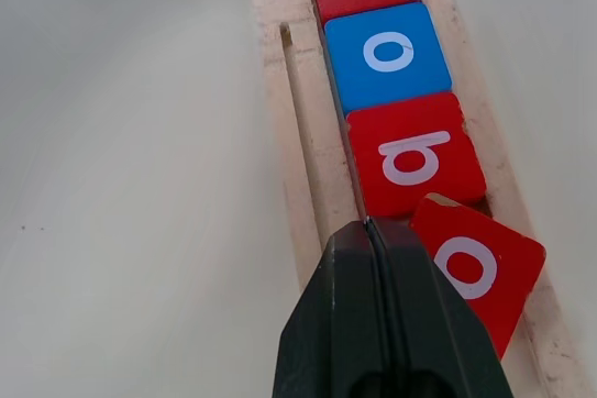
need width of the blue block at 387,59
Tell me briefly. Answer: Something like 29 millimetres.
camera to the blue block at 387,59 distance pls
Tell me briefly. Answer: Roughly 112 millimetres from the viewpoint.
